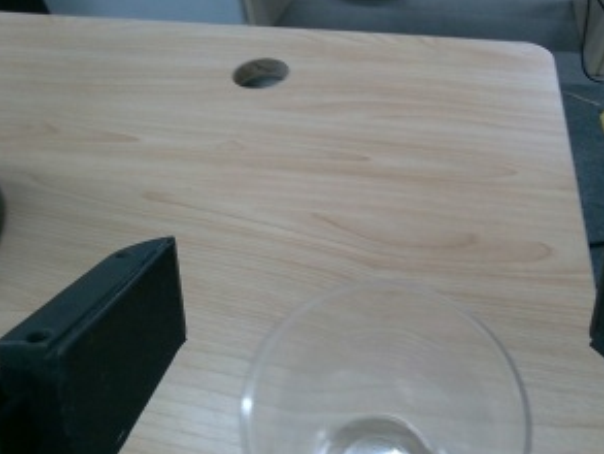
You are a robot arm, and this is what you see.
### So how far away from us is the cup at pixel (386, 388) in this picture? I need it in cm.
Around 20.6 cm

### Checking: how far is the point at (532, 285) from the point at (337, 300)? I need it in cm.
Around 10.6 cm

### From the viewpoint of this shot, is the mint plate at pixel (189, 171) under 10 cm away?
No mint plate in this image

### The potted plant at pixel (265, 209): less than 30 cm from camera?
No potted plant in this image

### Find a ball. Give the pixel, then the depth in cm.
Can't see any ball

